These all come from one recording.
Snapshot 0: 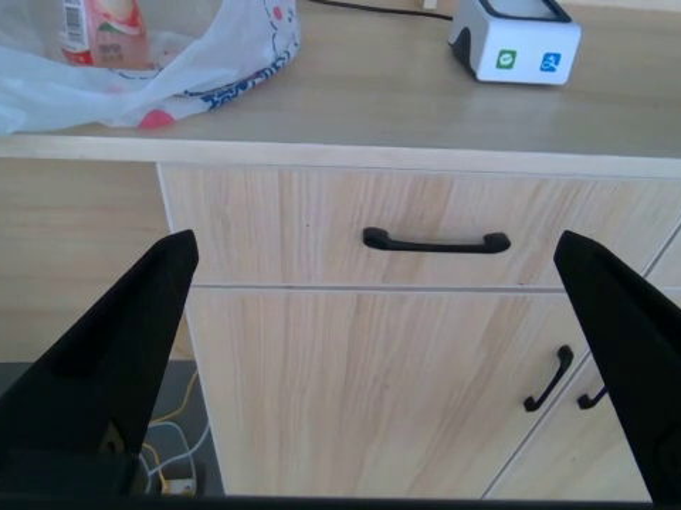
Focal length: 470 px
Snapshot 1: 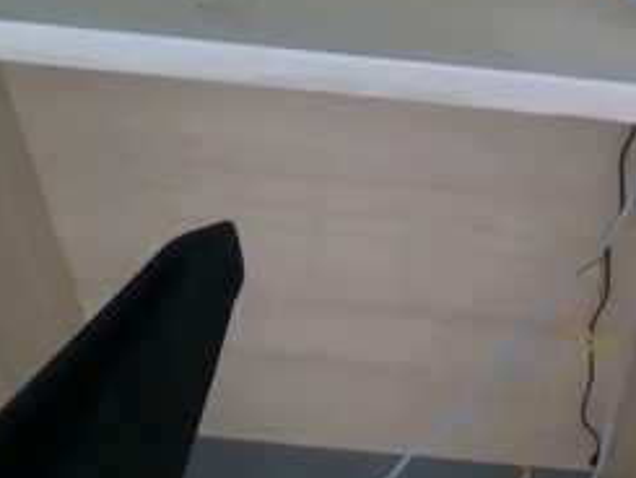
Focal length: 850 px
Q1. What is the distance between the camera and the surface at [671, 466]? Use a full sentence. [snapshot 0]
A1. The distance between the lens and the surface at [671, 466] is 0.082 m.

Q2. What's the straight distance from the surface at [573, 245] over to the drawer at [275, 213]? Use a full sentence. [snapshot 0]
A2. The surface at [573, 245] and the drawer at [275, 213] are 0.262 m apart.

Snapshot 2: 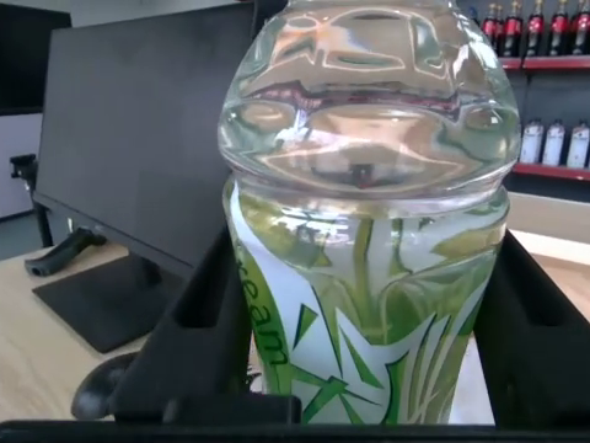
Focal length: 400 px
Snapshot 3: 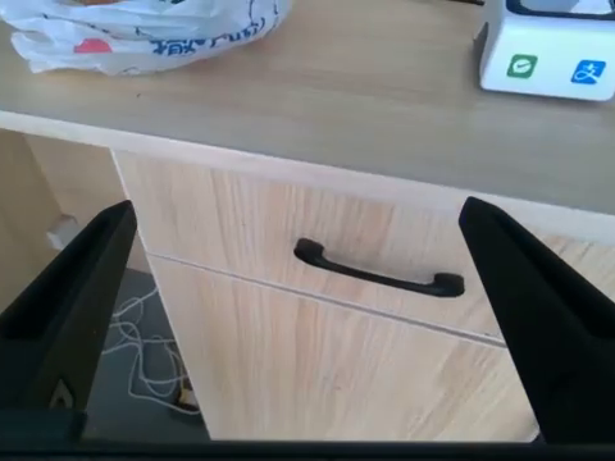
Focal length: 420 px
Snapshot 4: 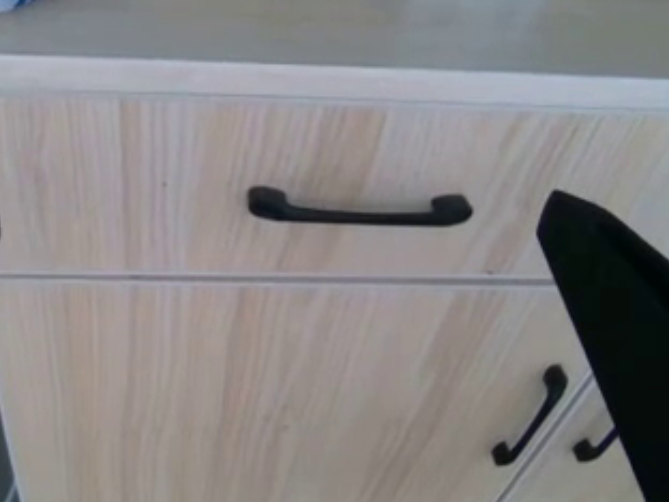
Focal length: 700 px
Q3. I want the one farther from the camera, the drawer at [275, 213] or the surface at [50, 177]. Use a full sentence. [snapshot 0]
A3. Of the pair the drawer at [275, 213] and the surface at [50, 177], the one farther out is the surface at [50, 177].

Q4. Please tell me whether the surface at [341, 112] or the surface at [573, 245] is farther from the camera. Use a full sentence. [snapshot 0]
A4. Of the pair the surface at [341, 112] and the surface at [573, 245], the one farther out is the surface at [341, 112].

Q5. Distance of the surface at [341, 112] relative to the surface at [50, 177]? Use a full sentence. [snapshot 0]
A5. A straight line from the surface at [50, 177] to the surface at [341, 112] would be 0.725 m long.

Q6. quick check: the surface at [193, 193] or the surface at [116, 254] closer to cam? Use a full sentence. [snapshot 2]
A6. Measured from the camera, the closer of the surface at [193, 193] and the surface at [116, 254] is the surface at [193, 193].

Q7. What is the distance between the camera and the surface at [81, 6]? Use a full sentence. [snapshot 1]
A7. As far as I can tell, the surface at [81, 6] is 0.378 m from the camera.

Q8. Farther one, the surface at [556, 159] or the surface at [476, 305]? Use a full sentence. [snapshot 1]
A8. From the camera's viewpoint, the farther of the surface at [556, 159] and the surface at [476, 305] is the surface at [476, 305].

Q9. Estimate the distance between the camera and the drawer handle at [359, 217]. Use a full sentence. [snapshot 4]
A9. The estimated depth of the drawer handle at [359, 217] from the camera is 0.379 m.

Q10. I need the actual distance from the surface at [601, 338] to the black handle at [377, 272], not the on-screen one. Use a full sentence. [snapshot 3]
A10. The segment joining the surface at [601, 338] and the black handle at [377, 272] has a length of 0.174 m.

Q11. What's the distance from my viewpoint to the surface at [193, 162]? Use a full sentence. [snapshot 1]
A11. Looking through the camera, the surface at [193, 162] is about 0.990 m away.

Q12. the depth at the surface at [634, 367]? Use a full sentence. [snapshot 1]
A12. The distance from the camera to the surface at [634, 367] is 0.964 m.

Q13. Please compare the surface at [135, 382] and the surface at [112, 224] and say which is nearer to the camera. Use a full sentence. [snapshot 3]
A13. Comparing how far the surface at [135, 382] and the surface at [112, 224] are from the camera, the nearer is the surface at [112, 224].

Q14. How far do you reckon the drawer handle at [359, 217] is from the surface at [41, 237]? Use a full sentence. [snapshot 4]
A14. Measured in 3D, the distance from the drawer handle at [359, 217] to the surface at [41, 237] is 0.172 m.

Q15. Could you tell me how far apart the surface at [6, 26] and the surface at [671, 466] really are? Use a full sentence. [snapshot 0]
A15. The surface at [6, 26] and the surface at [671, 466] sit about 0.475 m from each other.

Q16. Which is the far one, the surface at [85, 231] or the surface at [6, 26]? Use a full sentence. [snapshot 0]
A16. Comparing how far the surface at [85, 231] and the surface at [6, 26] are from the camera, the farther is the surface at [85, 231].

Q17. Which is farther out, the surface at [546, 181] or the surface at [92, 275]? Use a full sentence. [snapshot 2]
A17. Measured from the camera, the farther of the surface at [546, 181] and the surface at [92, 275] is the surface at [546, 181].

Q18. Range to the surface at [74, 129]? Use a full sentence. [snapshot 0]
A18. Seen from the camera, the surface at [74, 129] lies at a depth of 0.310 m.

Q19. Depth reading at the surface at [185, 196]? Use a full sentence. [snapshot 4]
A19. As far as I can tell, the surface at [185, 196] is 0.366 m from the camera.

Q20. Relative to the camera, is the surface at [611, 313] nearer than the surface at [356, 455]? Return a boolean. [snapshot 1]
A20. True

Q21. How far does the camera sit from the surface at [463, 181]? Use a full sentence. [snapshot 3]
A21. The distance from the camera to the surface at [463, 181] is 0.222 m.

